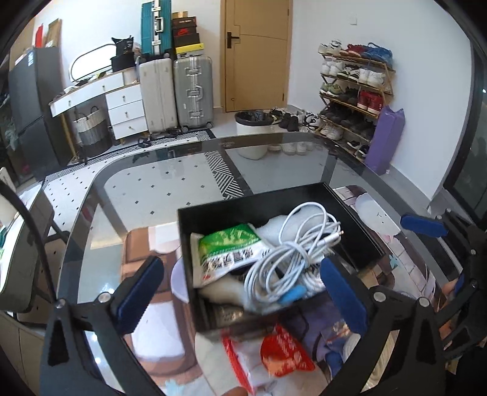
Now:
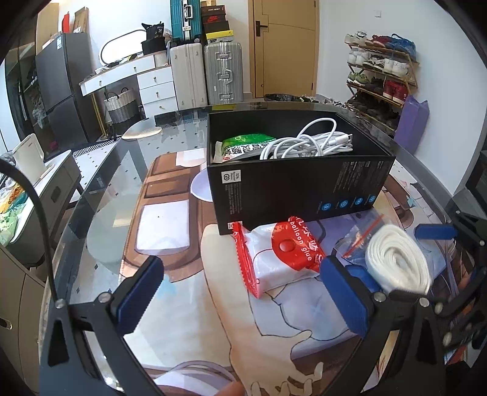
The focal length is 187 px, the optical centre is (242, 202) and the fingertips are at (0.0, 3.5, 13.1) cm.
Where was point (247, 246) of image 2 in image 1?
[239, 361]
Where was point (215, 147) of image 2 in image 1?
[190, 244]
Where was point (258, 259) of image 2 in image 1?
[251, 375]
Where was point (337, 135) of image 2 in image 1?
[326, 234]
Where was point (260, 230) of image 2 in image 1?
[249, 346]
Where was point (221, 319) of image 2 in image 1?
out of view
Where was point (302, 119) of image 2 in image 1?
[285, 198]
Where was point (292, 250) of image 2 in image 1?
[279, 361]
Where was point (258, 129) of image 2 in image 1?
[237, 214]
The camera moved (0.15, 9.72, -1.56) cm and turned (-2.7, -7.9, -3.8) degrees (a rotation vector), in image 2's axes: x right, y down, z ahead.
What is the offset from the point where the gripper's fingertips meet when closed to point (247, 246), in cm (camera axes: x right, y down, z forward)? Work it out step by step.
Same point in image 1: (239, 361)
Lens distortion: too large to triangulate
Depth ≈ 13.6 cm
Right of the camera = (x − centre x) × depth / focal length = (247 − 242) × 13.6 / 187 = 0.4 cm
Down from the camera = (y − centre y) × depth / focal length = (246 − 202) × 13.6 / 187 = 3.2 cm
From the fingertips = (right, down, depth) − fingertips = (0.4, 3.2, 13.6) − (0.0, 3.5, 13.1) = (0.4, -0.3, 0.5) cm
If I closed now, would that point be between the fingertips? maybe
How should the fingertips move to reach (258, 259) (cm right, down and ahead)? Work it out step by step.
Same point in image 1: (251, 375)
Lens distortion: too large to triangulate
Depth ≈ 12.5 cm
Right of the camera = (x − centre x) × depth / focal length = (258 − 242) × 12.5 / 187 = 1.1 cm
Down from the camera = (y − centre y) × depth / focal length = (259 − 202) × 12.5 / 187 = 3.8 cm
From the fingertips = (right, down, depth) − fingertips = (1.1, 3.8, 12.5) − (0.0, 3.5, 13.1) = (1.1, 0.3, -0.6) cm
If I closed now, would that point be between the fingertips? yes
